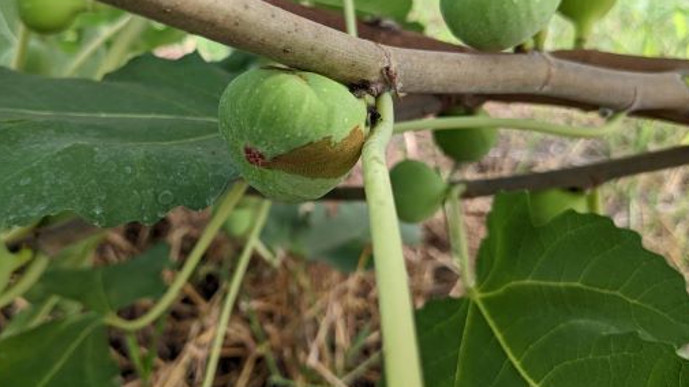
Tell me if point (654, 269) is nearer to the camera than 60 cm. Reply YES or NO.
YES
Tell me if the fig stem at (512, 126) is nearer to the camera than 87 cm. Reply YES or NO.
YES
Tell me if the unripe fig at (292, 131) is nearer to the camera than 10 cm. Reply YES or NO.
NO
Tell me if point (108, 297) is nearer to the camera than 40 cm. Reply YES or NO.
NO
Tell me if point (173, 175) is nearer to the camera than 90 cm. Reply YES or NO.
YES
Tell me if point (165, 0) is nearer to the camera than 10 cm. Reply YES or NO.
NO
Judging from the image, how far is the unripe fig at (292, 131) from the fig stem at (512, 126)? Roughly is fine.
12 cm
